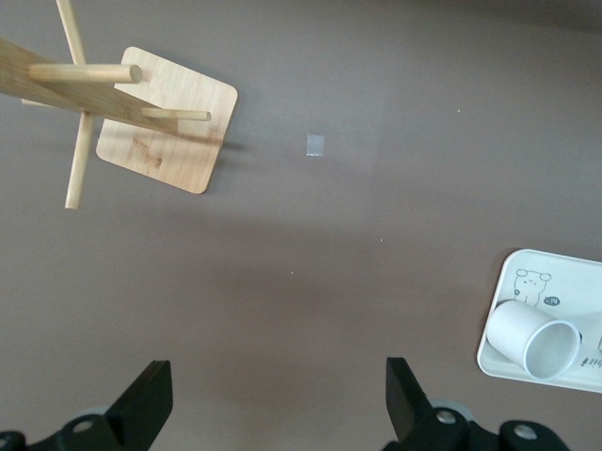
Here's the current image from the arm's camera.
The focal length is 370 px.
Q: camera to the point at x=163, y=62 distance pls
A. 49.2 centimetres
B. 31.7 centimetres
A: A. 49.2 centimetres
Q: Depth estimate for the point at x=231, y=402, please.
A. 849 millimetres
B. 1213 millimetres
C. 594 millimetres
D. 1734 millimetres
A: C. 594 millimetres
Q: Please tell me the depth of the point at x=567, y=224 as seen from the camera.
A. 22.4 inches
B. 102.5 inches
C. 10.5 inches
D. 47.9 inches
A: A. 22.4 inches
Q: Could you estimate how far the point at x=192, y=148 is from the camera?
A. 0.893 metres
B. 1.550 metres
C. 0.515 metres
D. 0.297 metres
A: C. 0.515 metres
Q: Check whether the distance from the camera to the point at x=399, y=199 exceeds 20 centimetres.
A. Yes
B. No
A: A. Yes
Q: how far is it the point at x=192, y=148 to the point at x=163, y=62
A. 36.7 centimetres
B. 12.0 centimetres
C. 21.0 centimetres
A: B. 12.0 centimetres
